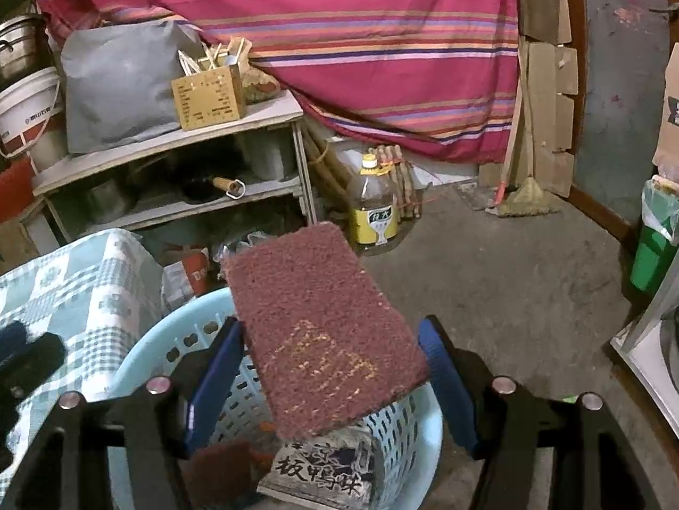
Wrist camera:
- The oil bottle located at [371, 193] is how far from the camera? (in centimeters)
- 103.3 centimeters
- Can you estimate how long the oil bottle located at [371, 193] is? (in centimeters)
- 30.4 centimeters
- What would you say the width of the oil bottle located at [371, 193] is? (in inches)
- 6.1 inches
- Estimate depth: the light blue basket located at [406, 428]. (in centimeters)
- 21.4 centimeters
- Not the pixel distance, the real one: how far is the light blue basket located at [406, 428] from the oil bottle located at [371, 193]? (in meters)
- 0.868 meters
